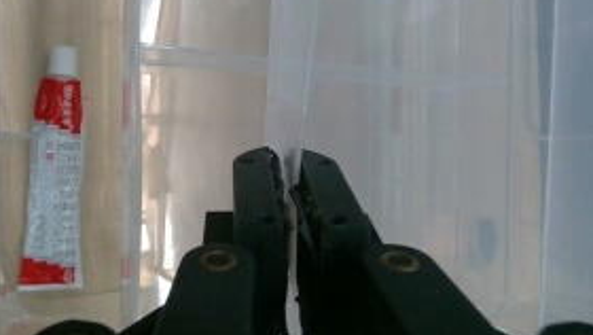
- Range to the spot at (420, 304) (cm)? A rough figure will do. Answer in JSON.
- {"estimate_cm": 6}
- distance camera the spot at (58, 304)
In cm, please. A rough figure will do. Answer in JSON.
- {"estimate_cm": 25}
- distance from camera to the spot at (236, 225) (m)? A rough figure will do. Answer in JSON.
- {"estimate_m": 0.08}
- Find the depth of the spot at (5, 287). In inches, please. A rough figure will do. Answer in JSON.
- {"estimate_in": 9}
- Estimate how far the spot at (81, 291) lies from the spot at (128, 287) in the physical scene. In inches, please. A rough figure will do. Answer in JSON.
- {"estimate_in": 1}
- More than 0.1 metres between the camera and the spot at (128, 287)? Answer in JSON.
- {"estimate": true}
